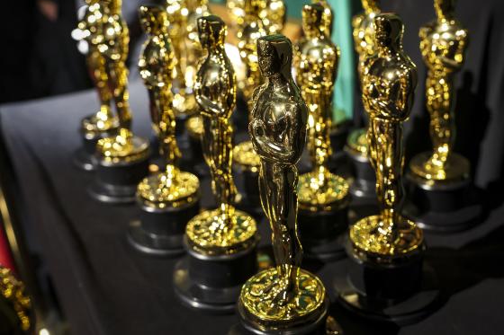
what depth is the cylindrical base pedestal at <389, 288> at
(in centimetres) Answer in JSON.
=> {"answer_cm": 111.7}
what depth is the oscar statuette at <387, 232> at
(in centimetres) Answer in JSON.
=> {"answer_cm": 112.5}
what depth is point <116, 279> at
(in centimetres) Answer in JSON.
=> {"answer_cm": 122.8}
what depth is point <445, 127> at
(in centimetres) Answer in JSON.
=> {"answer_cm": 129.4}
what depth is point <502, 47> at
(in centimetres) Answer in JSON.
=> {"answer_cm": 140.5}
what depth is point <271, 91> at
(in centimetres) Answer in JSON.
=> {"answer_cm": 97.7}
